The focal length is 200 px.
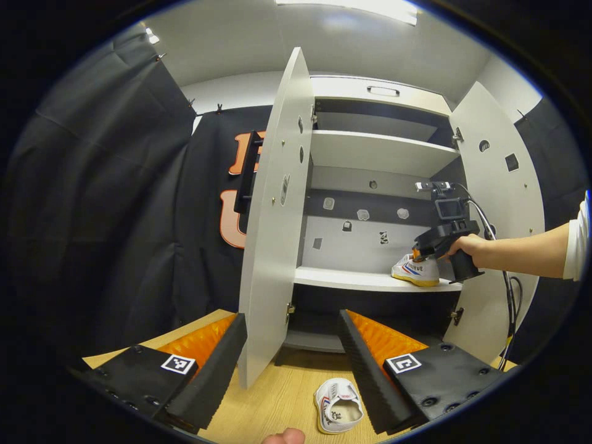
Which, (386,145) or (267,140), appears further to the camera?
(386,145)

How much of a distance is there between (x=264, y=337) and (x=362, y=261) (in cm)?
51.1

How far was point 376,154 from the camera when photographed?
57.6 centimetres

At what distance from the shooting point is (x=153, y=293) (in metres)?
0.678

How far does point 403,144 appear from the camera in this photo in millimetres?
473

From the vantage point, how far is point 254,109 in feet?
3.422

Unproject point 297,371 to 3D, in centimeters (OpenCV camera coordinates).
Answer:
(0.7, 47.5, 40.2)

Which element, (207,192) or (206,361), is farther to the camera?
(207,192)

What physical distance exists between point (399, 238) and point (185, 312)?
109.9cm

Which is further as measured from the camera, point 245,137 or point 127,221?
point 245,137

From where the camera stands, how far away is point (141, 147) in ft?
1.949

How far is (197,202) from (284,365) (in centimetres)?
93.2

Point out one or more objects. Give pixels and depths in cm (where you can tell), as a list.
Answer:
- shoe cabinet (379, 154): 57.0 cm
- cable (509, 296)

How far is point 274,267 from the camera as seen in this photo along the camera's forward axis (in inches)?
10.87

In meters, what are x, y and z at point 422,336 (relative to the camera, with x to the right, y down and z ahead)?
(0.384, 0.387, 0.406)

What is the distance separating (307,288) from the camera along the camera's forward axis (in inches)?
26.21

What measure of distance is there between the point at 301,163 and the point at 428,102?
52.4 cm

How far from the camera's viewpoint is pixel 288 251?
35.2 cm
